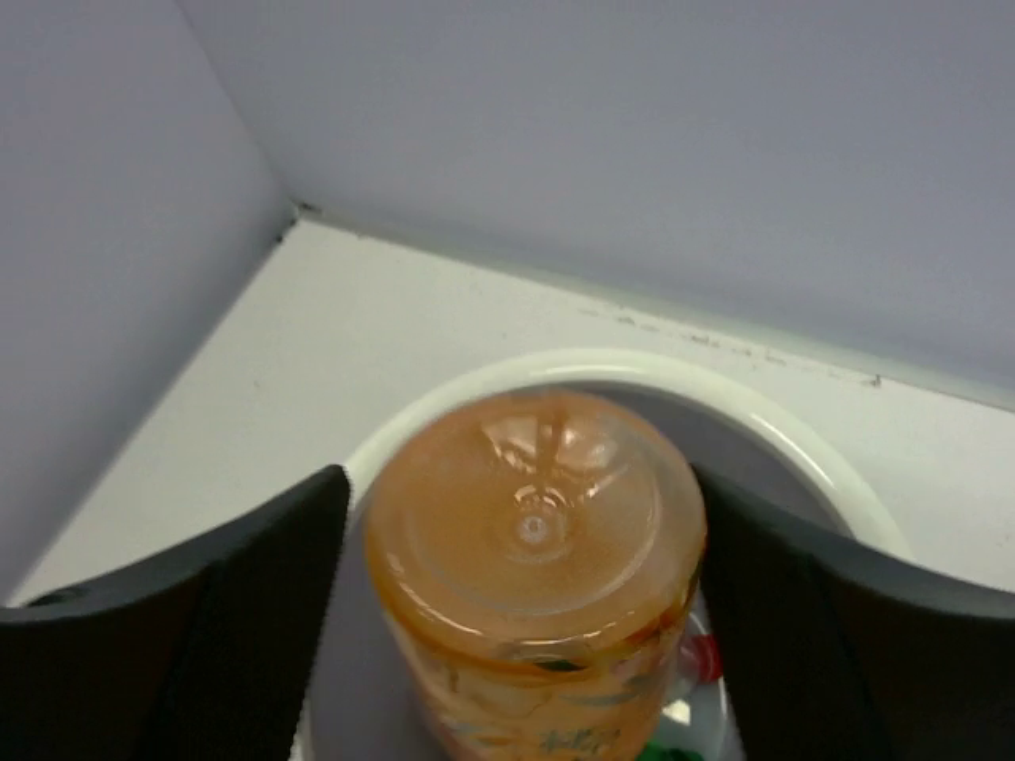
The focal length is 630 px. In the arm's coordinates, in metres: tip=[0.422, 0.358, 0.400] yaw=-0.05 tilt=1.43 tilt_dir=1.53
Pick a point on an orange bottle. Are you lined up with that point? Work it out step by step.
Orange bottle: pixel (536, 595)
Going straight down, the gripper lands at: (583, 676)
Gap right in the image ~ 0.007 m (measured in the arm's xy plane; from this camera angle, the point appears left of the landing spot)
Gap up in the image ~ -0.036 m (measured in the arm's xy plane; from this camera angle, the point appears above the landing spot)
Image right, in the arm's axes = (cos(yaw), sin(yaw)) = (cos(-0.05), sin(-0.05)) = (0.999, -0.050)
Image up, in the arm's axes = (-sin(yaw), cos(yaw)) = (0.050, 0.999)
Move = gap right * image right + gap up * image up = 0.007 * (0.999, -0.050) + (-0.036) * (0.050, 0.999) = (0.005, -0.036) m
New position = tip + move = (0.422, 0.358) + (0.005, -0.036) = (0.427, 0.322) m
Distance to move = sqrt(0.005**2 + (-0.036)**2) = 0.036 m
Lined up (within 0.02 m)? 0.036 >= 0.02, so no
